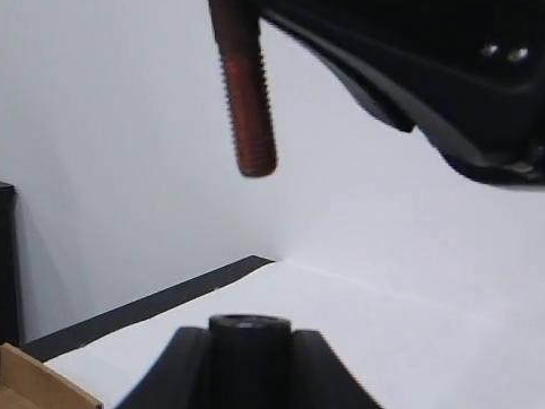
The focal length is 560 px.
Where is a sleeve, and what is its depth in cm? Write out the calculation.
Pixel: (248, 406)
Edge pixels: (206, 405), (289, 408)
Apparent span = √((289 - 206)² + (408 - 405)²) = 83 px
Physical span ≈ 1.6 cm
Depth = focal length · physical span / apparent span = 560 · 1.6 / 83 = 10.8 cm
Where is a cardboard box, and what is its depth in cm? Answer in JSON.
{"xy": [49, 389], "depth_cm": 50.1}
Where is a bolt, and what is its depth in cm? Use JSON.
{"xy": [242, 89], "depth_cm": 12.3}
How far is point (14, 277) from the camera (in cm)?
145.8
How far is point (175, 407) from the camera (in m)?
0.085
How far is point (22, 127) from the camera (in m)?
1.317
